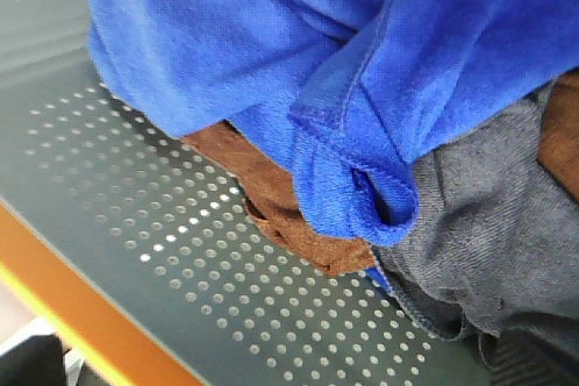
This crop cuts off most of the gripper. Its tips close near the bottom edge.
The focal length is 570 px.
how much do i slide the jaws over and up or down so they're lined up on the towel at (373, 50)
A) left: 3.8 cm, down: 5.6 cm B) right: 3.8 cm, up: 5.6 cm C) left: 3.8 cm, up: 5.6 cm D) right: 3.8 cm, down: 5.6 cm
B) right: 3.8 cm, up: 5.6 cm
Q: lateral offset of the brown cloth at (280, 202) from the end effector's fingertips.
right: 0.5 cm
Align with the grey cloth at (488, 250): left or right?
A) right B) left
A) right
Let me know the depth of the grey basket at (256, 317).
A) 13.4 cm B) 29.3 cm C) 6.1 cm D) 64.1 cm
B) 29.3 cm
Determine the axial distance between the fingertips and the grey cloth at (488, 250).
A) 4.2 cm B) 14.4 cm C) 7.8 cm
B) 14.4 cm
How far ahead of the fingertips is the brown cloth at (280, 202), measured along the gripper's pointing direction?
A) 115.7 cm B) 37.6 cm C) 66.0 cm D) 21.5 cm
D) 21.5 cm
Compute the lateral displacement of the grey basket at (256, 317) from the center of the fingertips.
left: 0.9 cm
